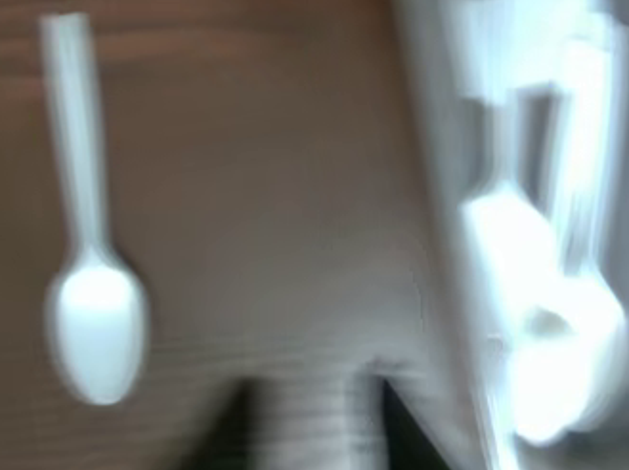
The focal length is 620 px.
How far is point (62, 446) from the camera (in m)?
0.287
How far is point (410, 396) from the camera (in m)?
0.279
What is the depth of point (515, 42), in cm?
26.2
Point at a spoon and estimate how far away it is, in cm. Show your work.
Position in the image: (98, 299)
Opposite edges: (91, 46), (98, 403)
Span in the image = √((98 - 91)² + (403 - 46)²) = 357 px
True span ≈ 16.0 cm
Depth = focal length · true span / span in the image = 620 · 16.0 / 357 = 27.8 cm
